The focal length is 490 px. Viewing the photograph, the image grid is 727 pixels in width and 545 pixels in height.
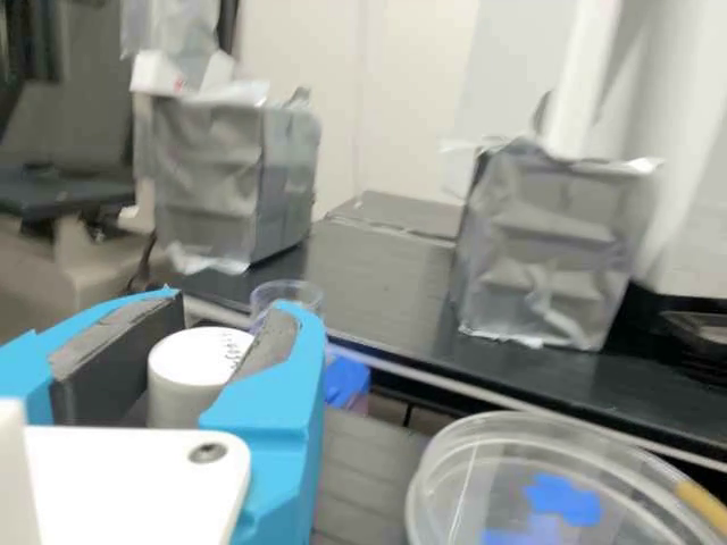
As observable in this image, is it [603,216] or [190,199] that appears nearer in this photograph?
[603,216]

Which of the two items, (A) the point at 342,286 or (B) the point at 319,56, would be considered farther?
(B) the point at 319,56

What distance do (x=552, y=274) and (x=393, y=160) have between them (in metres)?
1.057

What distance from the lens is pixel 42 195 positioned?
0.395 meters

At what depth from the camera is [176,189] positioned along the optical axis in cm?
36.7

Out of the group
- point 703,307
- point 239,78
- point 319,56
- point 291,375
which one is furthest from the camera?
point 319,56

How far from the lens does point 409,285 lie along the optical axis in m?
0.383

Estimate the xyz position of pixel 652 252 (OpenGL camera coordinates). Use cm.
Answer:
(17.5, 1.2, -30.8)

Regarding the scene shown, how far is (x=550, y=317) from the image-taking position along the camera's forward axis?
305 millimetres

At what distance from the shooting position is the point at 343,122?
132.2cm

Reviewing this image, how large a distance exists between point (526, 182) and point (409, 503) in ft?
0.658

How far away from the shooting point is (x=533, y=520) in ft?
0.452

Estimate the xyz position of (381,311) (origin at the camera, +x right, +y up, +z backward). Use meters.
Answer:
(0.009, -0.026, -0.326)

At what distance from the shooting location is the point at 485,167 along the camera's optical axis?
29.1 centimetres

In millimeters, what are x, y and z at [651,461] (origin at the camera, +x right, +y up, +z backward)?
(93, -63, -165)

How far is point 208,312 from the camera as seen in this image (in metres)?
0.305

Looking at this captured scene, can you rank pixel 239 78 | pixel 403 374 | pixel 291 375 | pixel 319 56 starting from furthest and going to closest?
pixel 319 56, pixel 239 78, pixel 403 374, pixel 291 375

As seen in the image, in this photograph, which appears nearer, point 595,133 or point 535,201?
point 535,201

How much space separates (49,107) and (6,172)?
66.7 cm

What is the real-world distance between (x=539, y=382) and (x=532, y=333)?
51 mm

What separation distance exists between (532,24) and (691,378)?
291mm

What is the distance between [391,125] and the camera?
4.225 ft

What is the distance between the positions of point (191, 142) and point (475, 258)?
0.706 ft
